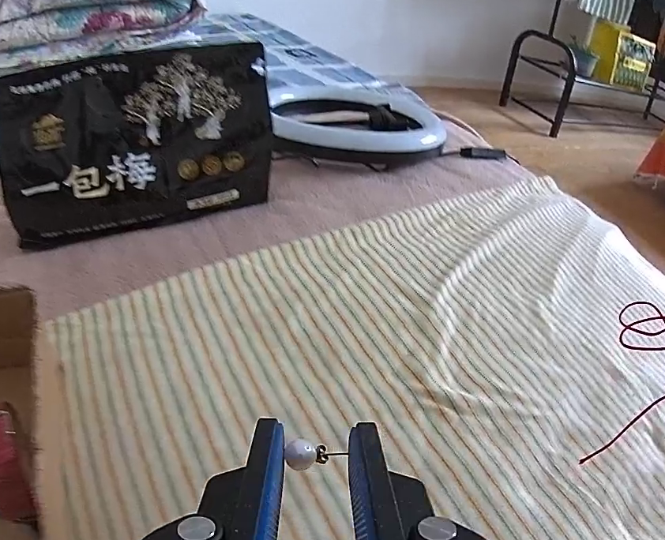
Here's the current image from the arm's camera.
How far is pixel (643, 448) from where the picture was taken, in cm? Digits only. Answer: 27.0
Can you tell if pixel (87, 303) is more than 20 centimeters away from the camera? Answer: yes
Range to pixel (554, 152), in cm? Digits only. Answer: 164.7
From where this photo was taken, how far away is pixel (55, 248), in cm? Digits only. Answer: 36.4
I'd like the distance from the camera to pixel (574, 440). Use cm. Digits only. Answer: 27.4
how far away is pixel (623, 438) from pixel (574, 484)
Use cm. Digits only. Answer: 6.3
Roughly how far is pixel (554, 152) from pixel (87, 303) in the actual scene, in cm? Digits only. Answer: 172.6
